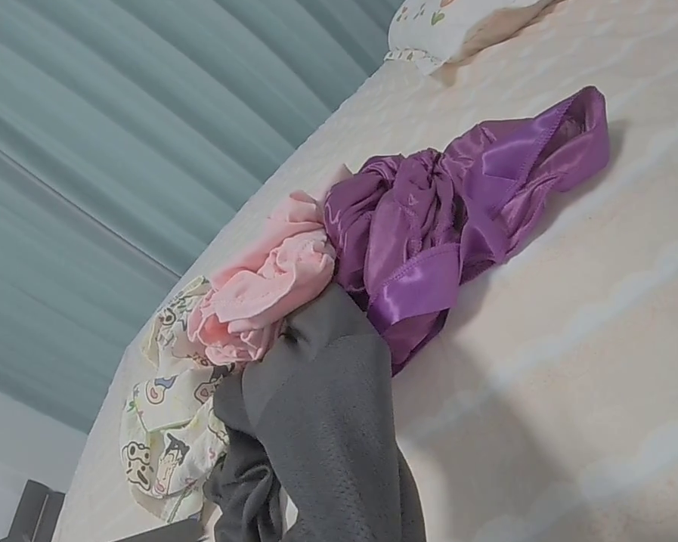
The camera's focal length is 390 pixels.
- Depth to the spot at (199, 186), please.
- Around 166.3 cm
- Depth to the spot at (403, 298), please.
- Around 23.6 cm
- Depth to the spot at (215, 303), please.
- Around 32.2 cm
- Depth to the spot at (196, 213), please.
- Around 171.9 cm
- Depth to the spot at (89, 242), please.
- Around 173.6 cm
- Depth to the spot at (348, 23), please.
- Around 138.8 cm
